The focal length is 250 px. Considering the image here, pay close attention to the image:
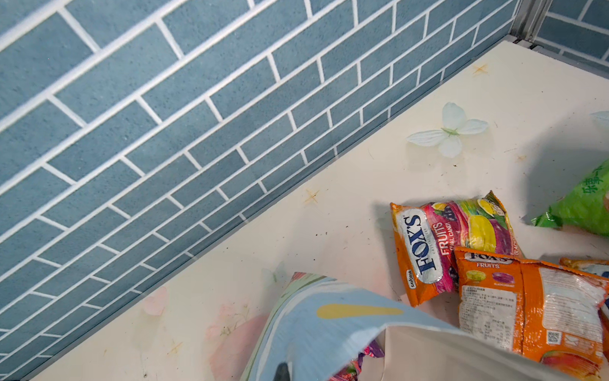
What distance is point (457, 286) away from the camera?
0.309 meters

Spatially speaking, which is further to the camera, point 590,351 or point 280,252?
point 280,252

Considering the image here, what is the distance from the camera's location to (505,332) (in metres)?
0.257

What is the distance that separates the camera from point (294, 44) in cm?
34.8

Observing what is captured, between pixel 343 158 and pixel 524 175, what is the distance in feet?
0.876

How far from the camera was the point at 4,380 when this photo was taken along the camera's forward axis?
419 mm

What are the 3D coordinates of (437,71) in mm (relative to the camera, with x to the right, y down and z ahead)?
(250, -205, 535)

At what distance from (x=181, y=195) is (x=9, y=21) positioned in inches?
9.01

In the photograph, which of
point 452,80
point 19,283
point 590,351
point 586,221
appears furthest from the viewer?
point 452,80

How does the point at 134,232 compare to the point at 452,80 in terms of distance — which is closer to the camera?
the point at 134,232

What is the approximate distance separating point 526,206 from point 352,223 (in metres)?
0.234

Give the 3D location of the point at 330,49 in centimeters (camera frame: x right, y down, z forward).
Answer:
(3.4, -17.7, 38.1)

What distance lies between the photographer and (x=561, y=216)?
0.321m

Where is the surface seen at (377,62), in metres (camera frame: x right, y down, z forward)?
(0.113, -0.184, 0.441)

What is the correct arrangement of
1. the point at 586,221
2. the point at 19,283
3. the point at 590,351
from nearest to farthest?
the point at 590,351
the point at 586,221
the point at 19,283

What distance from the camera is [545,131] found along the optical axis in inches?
16.65

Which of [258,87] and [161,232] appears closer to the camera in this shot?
[258,87]

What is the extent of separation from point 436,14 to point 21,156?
0.575m

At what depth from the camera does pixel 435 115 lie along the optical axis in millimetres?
493

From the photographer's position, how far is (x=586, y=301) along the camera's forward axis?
9.84 inches

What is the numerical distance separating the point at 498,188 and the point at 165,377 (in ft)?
1.868

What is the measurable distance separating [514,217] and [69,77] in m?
0.540

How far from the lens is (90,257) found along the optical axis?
0.368m
